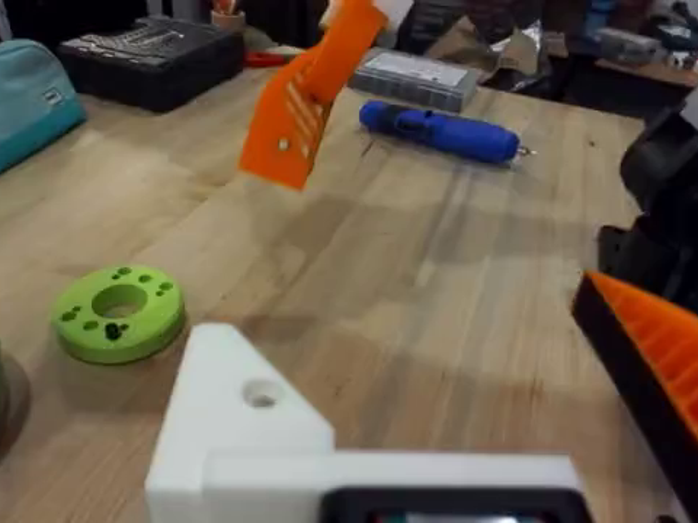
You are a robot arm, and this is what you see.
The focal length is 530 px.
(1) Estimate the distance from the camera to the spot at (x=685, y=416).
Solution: 6.0 inches
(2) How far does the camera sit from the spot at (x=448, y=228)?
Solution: 21.0 inches
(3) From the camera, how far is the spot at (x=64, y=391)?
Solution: 13.1 inches
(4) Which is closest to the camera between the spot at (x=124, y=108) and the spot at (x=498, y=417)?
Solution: The spot at (x=498, y=417)
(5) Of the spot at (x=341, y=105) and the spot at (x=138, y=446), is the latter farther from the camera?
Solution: No
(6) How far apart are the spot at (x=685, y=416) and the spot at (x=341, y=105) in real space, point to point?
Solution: 27.2 inches
